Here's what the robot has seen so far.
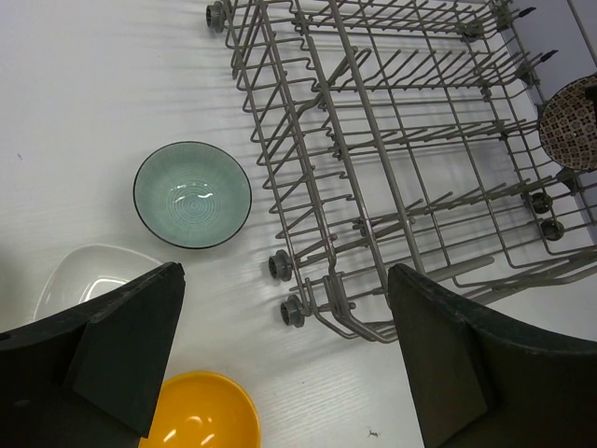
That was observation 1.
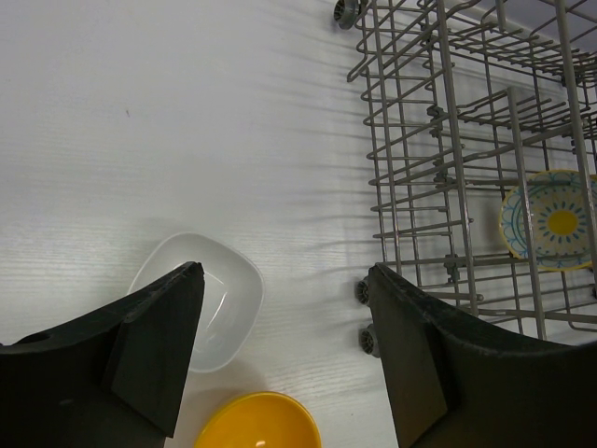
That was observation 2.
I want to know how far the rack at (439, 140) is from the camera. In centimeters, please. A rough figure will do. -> 46 cm
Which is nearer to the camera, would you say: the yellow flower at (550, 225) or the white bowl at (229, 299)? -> The white bowl
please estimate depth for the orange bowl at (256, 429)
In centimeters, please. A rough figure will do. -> 32 cm
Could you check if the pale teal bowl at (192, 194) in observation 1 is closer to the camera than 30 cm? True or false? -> False
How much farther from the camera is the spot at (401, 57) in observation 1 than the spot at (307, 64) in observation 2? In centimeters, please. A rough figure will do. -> 14 cm
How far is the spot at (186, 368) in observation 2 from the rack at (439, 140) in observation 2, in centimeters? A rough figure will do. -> 42 cm
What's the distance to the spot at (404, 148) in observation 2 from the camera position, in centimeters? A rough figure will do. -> 44 cm
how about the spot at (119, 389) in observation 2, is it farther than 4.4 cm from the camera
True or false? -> True
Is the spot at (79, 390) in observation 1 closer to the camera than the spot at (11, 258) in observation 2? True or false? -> True
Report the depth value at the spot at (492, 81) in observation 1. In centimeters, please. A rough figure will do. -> 62 cm
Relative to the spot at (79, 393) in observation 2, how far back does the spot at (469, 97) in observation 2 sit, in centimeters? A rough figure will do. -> 45 cm
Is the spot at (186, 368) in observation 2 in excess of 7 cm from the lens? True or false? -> True
